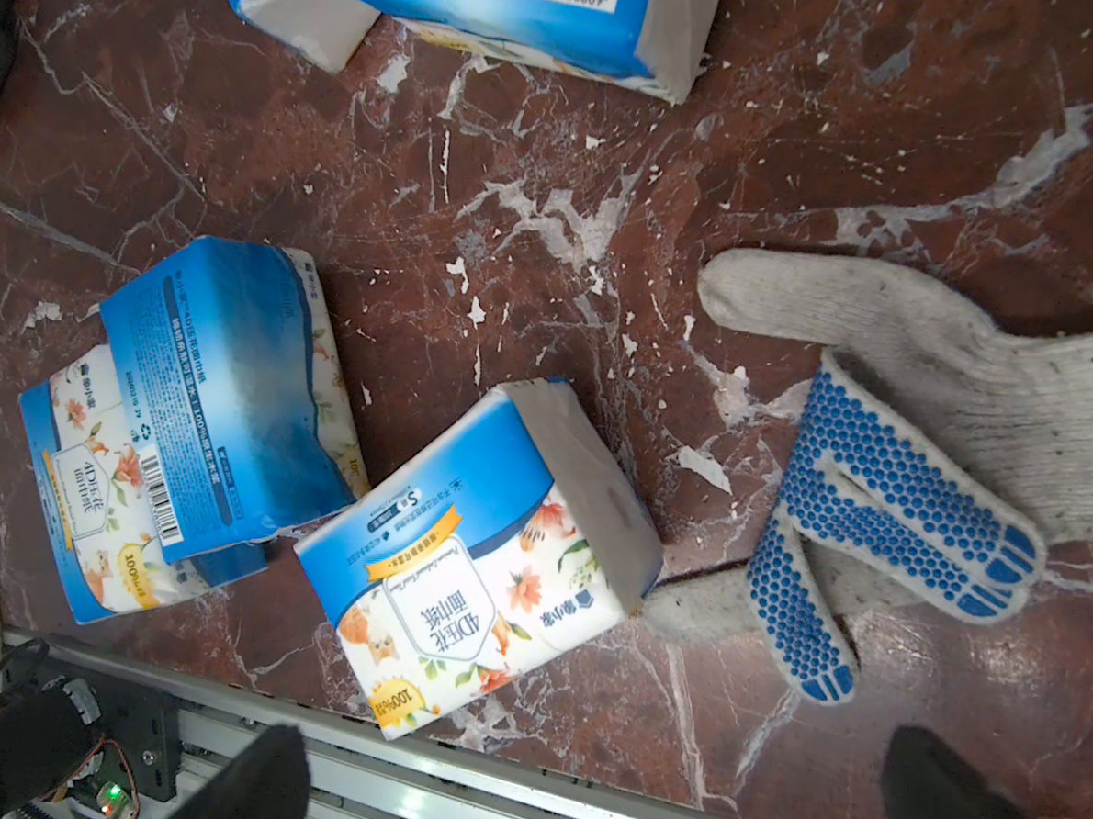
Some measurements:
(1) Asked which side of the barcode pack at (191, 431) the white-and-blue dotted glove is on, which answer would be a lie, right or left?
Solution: Left
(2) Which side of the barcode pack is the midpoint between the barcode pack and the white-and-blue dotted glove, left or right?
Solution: Right
